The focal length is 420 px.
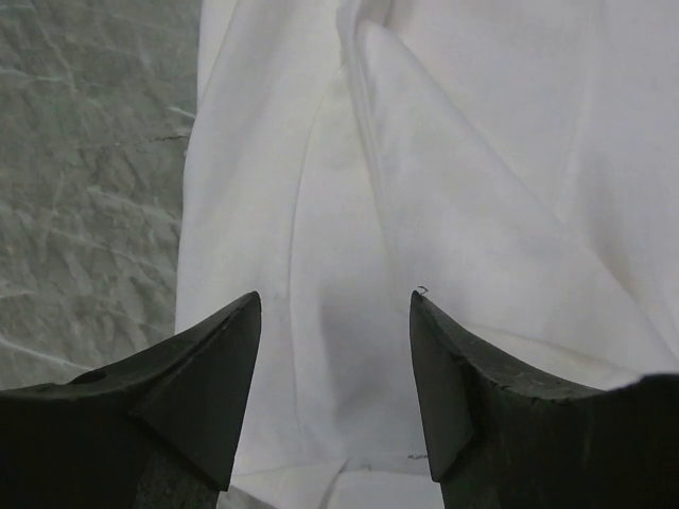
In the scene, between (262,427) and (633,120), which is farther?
(262,427)

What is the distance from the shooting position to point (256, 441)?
0.24 m

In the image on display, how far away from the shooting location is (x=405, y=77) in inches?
7.32

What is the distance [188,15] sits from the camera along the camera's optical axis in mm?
192

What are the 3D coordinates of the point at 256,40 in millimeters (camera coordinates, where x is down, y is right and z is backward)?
(-97, -42, -191)

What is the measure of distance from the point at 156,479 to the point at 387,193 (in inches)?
6.10

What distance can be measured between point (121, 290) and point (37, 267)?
0.05 m

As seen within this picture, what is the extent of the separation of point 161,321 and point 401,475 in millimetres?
163

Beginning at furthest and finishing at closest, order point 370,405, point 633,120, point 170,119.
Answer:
point 370,405
point 170,119
point 633,120

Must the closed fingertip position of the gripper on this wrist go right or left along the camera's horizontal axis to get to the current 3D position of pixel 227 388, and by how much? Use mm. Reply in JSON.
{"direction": "left", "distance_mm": 26}

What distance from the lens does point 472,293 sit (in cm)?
21.0

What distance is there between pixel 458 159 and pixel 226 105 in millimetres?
113

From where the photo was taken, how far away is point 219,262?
21.1 centimetres

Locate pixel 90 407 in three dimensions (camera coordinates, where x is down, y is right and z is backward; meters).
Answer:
(0.020, -0.033, -0.053)

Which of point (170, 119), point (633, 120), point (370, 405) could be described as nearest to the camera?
point (633, 120)

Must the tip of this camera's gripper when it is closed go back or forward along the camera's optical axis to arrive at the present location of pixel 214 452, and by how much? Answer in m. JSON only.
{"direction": "back", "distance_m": 0.049}

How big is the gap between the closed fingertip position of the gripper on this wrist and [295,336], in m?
0.08

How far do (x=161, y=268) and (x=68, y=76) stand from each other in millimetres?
105

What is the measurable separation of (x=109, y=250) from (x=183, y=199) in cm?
5.3

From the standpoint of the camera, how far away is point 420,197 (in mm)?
200

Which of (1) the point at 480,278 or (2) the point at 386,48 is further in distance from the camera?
(1) the point at 480,278

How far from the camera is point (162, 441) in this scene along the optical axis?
0.239ft

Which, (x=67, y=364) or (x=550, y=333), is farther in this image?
(x=67, y=364)

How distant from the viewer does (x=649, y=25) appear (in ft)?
0.57

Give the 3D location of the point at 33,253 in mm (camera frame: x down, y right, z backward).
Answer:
(1, -175, -230)

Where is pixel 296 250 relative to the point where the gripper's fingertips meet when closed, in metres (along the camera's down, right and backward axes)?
(-0.019, -0.021, -0.065)

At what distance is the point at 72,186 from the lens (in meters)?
0.22
